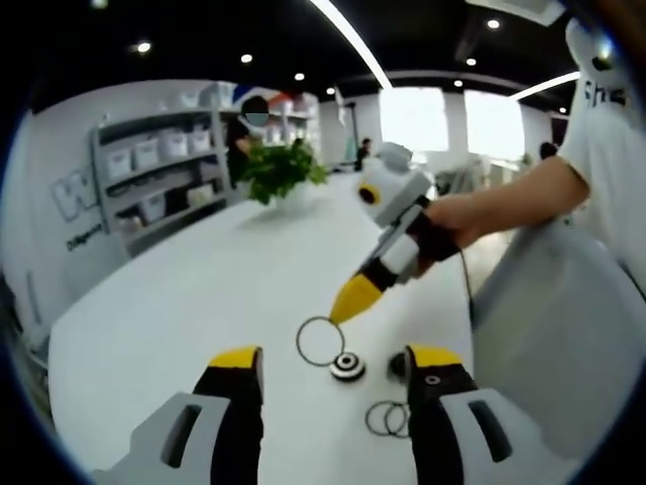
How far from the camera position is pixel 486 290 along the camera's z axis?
277mm

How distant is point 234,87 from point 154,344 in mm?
3638

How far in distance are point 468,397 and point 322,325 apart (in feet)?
0.92

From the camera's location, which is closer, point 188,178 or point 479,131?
point 188,178

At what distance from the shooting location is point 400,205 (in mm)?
210

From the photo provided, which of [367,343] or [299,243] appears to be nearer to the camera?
[367,343]

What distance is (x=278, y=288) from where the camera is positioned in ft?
1.38

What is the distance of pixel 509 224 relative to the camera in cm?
20.1

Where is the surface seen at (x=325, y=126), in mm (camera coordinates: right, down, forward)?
(-80, -2952, 4587)

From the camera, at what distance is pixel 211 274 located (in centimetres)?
49.7

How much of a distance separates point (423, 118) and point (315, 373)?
17.442 feet

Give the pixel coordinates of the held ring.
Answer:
(321, 343)

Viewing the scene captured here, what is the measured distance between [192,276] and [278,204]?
1.532 ft

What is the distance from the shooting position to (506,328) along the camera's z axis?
0.21m

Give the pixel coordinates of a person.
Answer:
[247,132]

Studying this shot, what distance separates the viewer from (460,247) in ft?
0.70

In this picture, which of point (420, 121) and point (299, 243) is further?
point (420, 121)

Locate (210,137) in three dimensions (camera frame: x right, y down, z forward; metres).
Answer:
(-1.385, -1.305, 1.995)

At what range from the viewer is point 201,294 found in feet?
1.37
